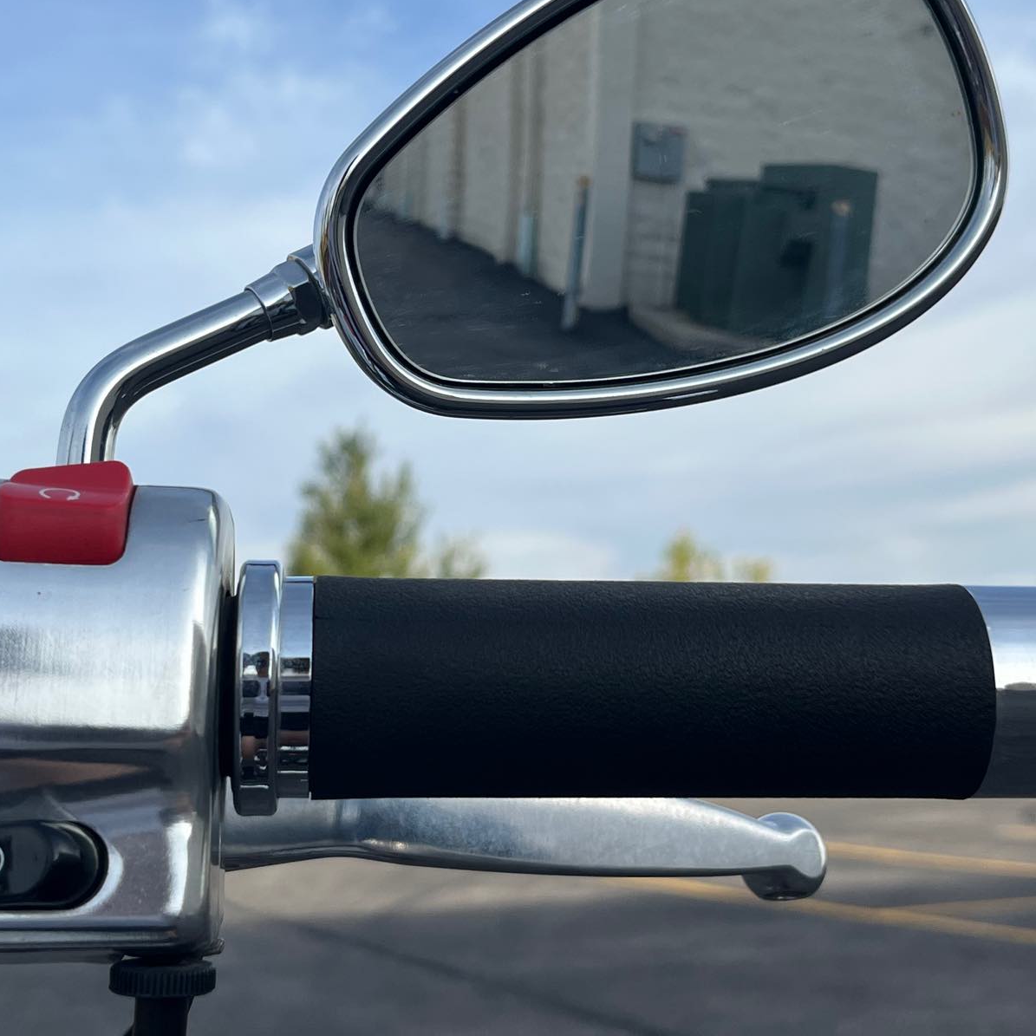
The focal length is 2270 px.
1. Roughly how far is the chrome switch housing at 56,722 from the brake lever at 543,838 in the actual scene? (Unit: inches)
6
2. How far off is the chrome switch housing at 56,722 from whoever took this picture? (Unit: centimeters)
34
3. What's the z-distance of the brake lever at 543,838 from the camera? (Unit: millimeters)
467
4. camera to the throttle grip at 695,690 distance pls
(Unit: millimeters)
372
